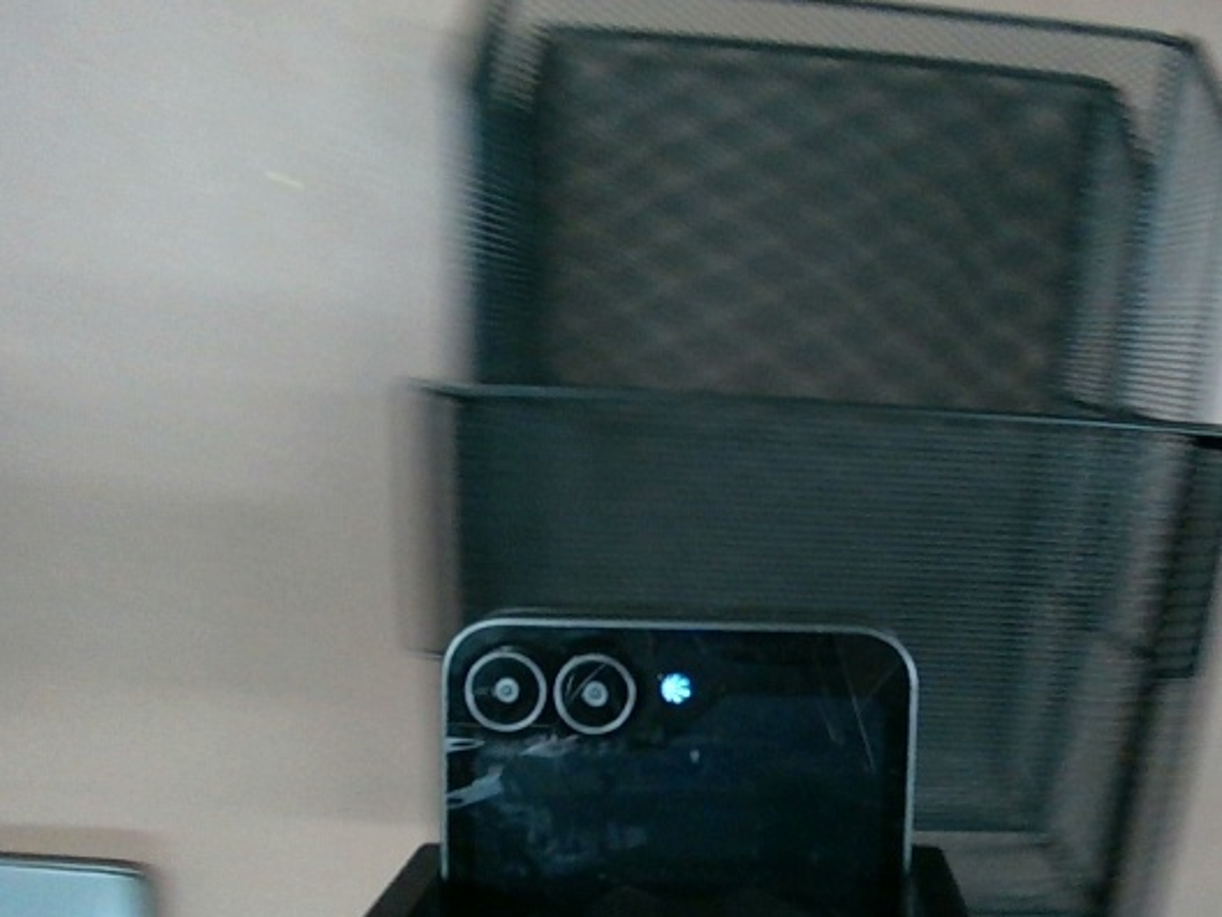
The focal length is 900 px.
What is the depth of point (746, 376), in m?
0.407
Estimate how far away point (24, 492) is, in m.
0.398
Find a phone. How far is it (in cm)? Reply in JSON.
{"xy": [676, 818], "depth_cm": 14.4}
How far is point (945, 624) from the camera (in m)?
0.429
